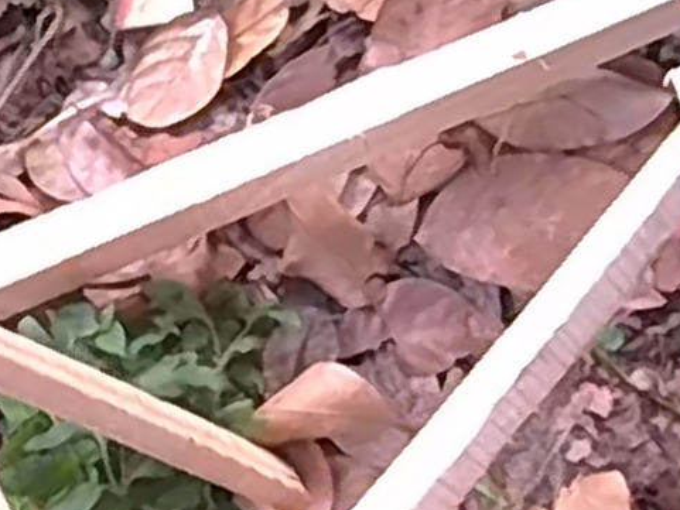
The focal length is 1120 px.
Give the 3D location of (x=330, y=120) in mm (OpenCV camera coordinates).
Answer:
(-5, -75, 621)

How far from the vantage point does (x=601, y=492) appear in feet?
2.015

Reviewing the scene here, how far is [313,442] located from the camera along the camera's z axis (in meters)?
0.649

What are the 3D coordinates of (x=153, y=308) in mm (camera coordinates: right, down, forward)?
(-105, 30, 643)

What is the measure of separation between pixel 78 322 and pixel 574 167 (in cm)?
29.7

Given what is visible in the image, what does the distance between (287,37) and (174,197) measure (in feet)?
0.482

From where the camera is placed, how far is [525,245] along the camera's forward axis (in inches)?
25.80

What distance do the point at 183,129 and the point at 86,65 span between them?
0.270 ft

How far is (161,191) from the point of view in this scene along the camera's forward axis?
0.622 m

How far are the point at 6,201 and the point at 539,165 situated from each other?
0.309 m

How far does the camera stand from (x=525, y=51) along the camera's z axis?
614mm

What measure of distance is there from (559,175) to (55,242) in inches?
11.43

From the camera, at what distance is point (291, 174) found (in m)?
0.618

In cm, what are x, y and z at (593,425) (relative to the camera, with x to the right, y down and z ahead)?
(14.7, 9.9, 64.6)

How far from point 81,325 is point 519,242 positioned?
0.253 m

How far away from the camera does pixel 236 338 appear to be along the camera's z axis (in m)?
0.645

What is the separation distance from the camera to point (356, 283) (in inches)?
26.05

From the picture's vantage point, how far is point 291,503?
2.035ft
